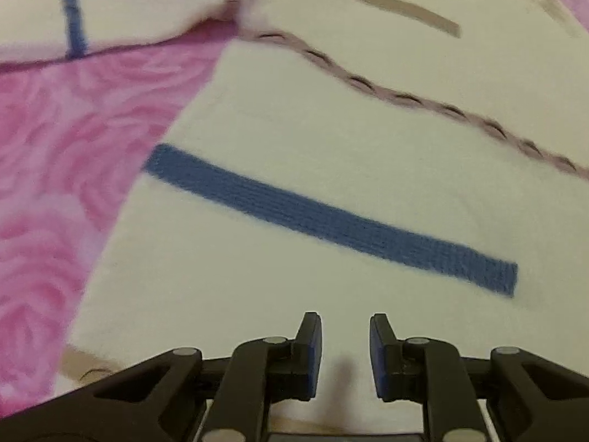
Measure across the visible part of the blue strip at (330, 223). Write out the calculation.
Physical size ≈ 2.0 cm
Edges: (325, 240), (336, 208)
Size in the image = √((336 - 325)² + (240 - 208)²) = 34 px
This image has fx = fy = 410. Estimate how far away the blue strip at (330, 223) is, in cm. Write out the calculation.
Depth = focal length × physical size / size in the image = 410 × 2.0 / 34 = 24.1 cm
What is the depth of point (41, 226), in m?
0.191
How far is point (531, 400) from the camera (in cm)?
6.9
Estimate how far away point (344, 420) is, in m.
0.191
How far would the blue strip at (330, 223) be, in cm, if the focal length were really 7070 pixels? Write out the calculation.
Depth = focal length × physical size / size in the image = 7070 × 2.0 / 34 = 415.9 cm
